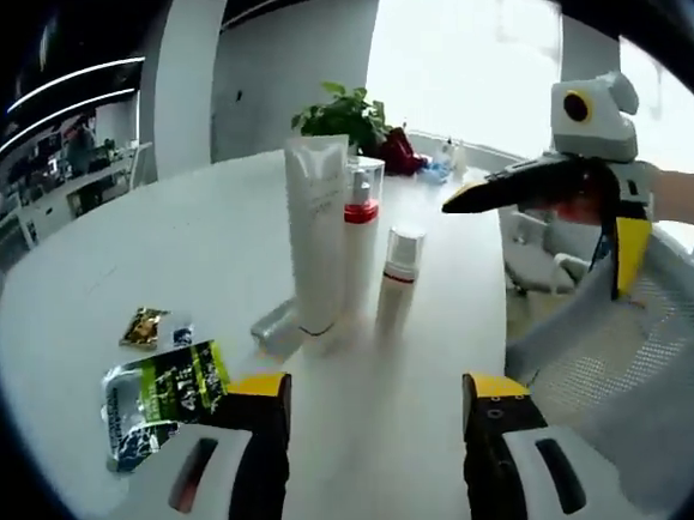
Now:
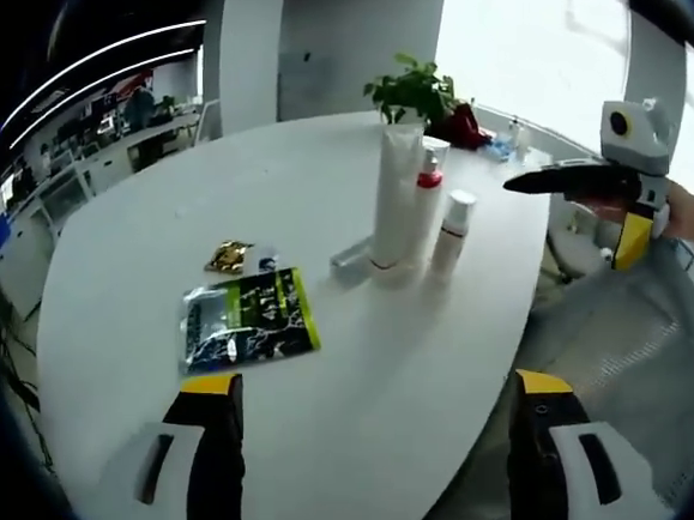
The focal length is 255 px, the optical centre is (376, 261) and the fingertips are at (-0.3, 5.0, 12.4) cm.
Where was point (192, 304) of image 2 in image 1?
[110, 388]
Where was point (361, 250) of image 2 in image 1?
[285, 313]
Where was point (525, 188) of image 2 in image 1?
[469, 208]
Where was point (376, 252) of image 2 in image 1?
[304, 315]
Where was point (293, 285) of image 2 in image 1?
[212, 363]
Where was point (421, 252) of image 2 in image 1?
[362, 307]
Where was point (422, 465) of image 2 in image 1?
out of view
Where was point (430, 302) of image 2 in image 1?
[383, 368]
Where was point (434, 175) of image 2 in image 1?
[368, 205]
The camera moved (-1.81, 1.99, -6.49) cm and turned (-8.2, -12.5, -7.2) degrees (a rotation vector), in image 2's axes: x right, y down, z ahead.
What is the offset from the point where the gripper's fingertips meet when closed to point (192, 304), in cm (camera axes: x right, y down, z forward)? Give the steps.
In image 1: (110, 388)
Lens distortion: too large to triangulate
Estimated depth ≈ 24.9 cm
Right of the camera ≈ -22.6 cm
Down from the camera ≈ 5.4 cm
Offset = (right, down, depth) - fingertips = (-22.6, 5.4, 24.9) - (-0.3, 5.0, 12.4) = (-22.3, 0.4, 12.5) cm
Is that point where the fingertips would close? no
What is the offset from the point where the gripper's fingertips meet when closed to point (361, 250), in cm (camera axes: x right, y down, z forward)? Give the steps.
In image 1: (285, 313)
Lens distortion: too large to triangulate
Estimated depth ≈ 31.8 cm
Right of the camera = (x - centre x) × depth / focal length = (361 - 376) × 31.8 / 255 = -1.9 cm
Down from the camera = (y - centre y) × depth / focal length = (250 - 261) × 31.8 / 255 = -1.4 cm
Offset = (right, down, depth) - fingertips = (-1.9, -1.4, 31.8) - (-0.3, 5.0, 12.4) = (-1.6, -6.4, 19.4) cm
Is that point where the fingertips would close? no
